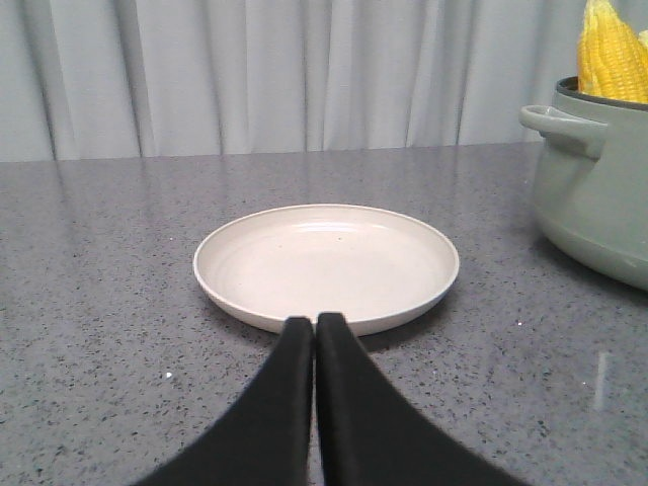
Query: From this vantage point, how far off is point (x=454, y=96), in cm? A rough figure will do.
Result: 78cm
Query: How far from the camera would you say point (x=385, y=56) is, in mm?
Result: 754mm
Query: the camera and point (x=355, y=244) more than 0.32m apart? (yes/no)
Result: Yes
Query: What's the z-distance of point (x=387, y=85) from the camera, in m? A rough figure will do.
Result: 0.77m
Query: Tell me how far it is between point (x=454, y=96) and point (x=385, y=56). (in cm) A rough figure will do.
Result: 13cm
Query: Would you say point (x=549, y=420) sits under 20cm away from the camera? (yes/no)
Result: No
